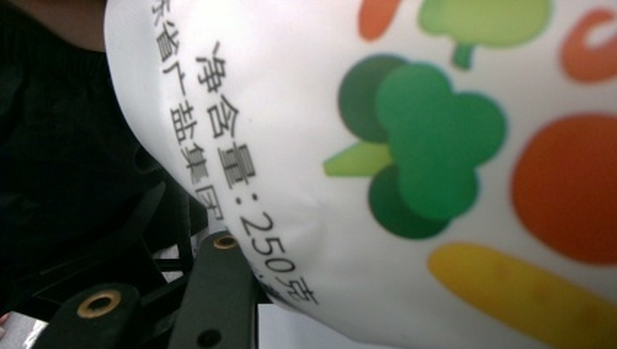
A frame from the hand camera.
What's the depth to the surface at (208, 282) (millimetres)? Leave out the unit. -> 74
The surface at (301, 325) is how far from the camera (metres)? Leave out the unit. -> 0.174
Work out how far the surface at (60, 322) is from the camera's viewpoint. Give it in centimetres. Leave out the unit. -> 6.4
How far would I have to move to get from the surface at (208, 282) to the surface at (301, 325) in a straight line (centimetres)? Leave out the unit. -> 11.7
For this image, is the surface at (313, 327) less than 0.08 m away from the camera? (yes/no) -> No
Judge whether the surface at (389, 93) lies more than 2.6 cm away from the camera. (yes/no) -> Yes
